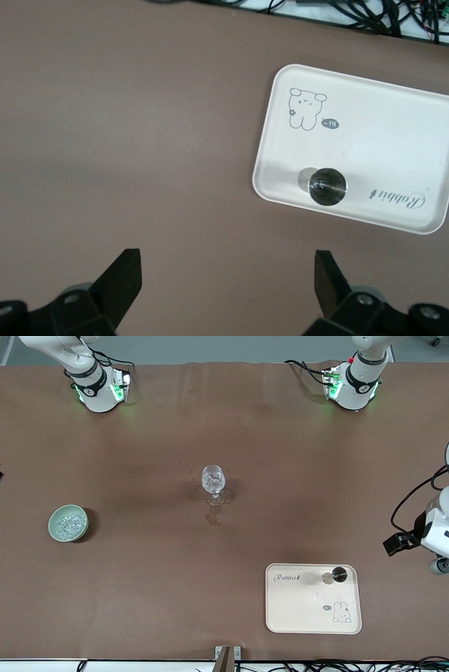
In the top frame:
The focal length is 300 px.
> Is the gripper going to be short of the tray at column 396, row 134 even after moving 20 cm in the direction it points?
yes
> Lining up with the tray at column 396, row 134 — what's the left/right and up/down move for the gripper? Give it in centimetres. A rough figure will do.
25 cm right / 7 cm up
